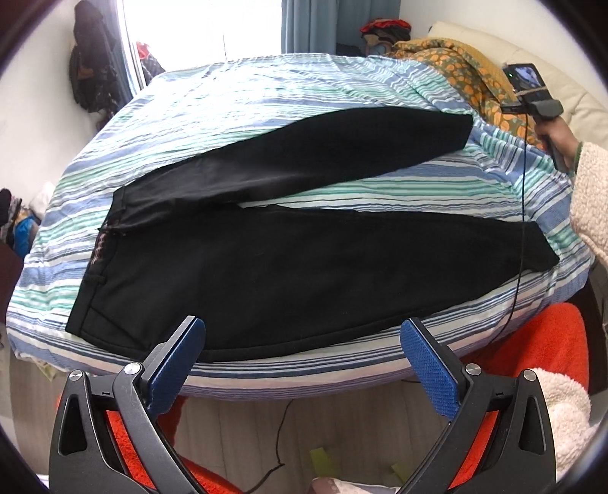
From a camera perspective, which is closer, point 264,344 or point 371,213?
point 264,344

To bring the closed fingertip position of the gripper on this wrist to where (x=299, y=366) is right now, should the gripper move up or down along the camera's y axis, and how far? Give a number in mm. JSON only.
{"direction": "down", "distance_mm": 91}

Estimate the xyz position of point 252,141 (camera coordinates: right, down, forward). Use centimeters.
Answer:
(-10.8, -24.7, 46.3)

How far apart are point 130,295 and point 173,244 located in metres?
0.105

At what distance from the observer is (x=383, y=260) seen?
317 mm

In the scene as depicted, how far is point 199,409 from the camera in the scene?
579 mm

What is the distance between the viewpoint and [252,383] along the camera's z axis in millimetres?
232

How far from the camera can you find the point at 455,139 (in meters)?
0.489

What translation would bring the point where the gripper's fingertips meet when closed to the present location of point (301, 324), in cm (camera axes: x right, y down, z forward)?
(0.0, 4.7, 13.4)

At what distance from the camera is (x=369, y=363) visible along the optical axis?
0.244 m

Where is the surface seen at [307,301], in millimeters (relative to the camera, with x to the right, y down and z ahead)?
(7, 58, 281)

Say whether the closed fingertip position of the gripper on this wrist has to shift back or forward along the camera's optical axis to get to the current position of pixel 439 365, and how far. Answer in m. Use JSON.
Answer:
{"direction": "back", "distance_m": 0.063}

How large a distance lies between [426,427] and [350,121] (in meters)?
0.930

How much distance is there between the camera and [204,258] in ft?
1.015

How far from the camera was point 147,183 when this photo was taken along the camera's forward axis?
420mm

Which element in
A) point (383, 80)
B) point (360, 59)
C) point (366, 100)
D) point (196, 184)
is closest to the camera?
point (196, 184)

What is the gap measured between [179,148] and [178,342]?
57.4 cm

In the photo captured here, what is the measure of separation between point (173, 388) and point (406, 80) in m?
1.243

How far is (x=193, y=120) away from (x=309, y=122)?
418 millimetres

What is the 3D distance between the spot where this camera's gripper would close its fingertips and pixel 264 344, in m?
0.143

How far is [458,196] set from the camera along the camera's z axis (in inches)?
16.18

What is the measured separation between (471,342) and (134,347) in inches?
18.21

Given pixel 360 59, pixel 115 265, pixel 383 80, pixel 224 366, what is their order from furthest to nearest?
pixel 360 59 > pixel 383 80 > pixel 115 265 > pixel 224 366

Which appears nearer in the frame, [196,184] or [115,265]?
[115,265]

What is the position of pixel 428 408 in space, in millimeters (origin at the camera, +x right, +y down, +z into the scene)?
(430, 522, 578)

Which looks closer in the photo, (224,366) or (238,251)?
(224,366)

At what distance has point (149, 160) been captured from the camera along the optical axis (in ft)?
1.581
